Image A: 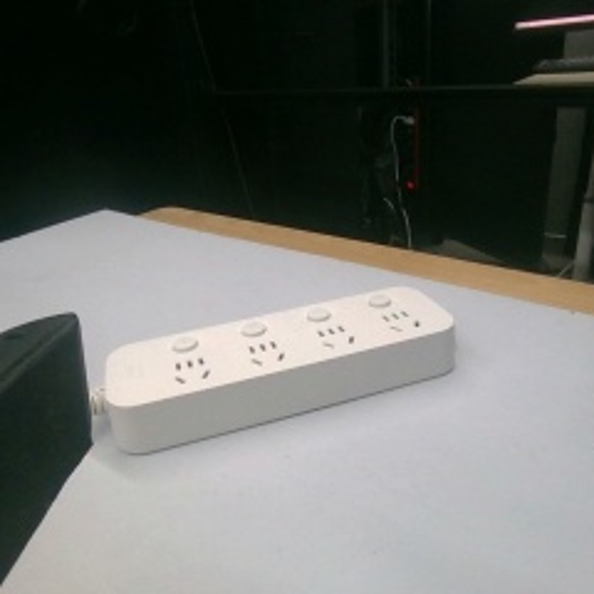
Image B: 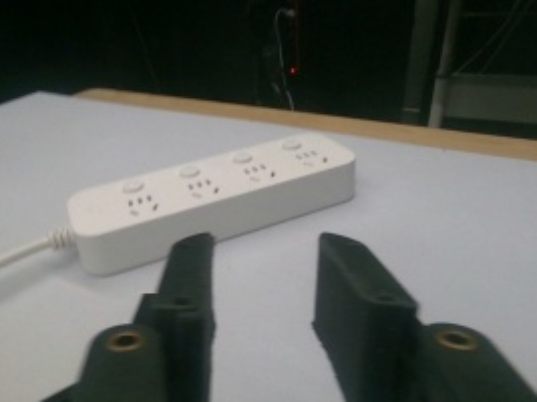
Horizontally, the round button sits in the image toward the left.
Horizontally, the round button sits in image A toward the left.
